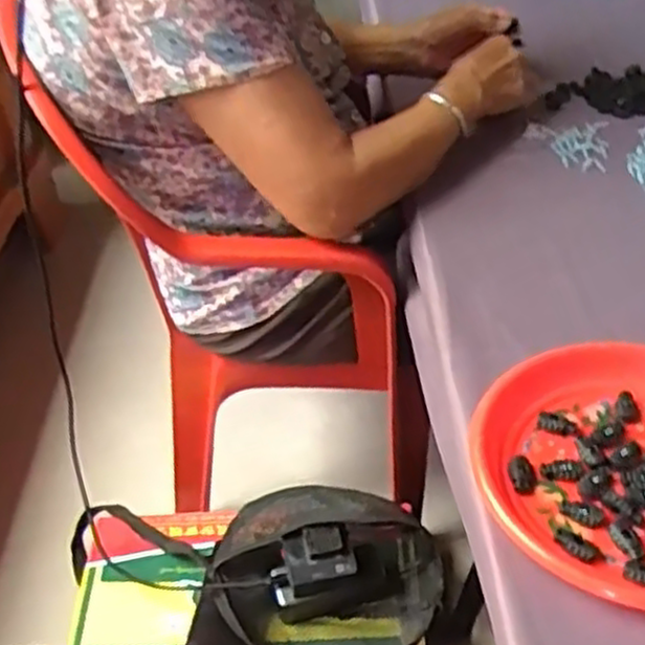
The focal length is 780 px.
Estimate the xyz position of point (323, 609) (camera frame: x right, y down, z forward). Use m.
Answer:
(0.000, 0.358, 0.937)

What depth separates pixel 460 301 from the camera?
71.0 cm

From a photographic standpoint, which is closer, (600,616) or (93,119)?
(600,616)

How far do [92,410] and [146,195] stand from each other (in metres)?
1.038

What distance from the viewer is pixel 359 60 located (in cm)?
108.0

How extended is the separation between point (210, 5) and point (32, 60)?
0.217 m

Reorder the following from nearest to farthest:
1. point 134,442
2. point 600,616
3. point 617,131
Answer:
point 600,616 → point 617,131 → point 134,442

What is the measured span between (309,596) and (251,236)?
0.426 metres

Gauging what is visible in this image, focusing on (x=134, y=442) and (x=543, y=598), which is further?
(x=134, y=442)

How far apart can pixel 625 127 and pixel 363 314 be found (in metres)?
0.383

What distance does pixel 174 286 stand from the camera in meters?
0.930

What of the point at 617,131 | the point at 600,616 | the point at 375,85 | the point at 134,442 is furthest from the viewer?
the point at 134,442

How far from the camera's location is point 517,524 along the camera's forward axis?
1.582 ft

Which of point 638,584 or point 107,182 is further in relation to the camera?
point 107,182

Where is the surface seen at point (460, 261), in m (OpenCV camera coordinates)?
(0.133, -0.057, 0.748)

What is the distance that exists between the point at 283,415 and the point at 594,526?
0.988 metres

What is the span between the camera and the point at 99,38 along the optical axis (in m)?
0.758

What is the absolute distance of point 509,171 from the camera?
875 mm

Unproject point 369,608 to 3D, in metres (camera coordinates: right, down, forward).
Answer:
(0.059, 0.363, 0.950)

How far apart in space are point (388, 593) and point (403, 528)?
85mm

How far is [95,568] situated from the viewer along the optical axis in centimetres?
100.8

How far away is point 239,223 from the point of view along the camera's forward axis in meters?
0.880

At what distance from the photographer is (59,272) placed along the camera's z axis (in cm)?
179.2
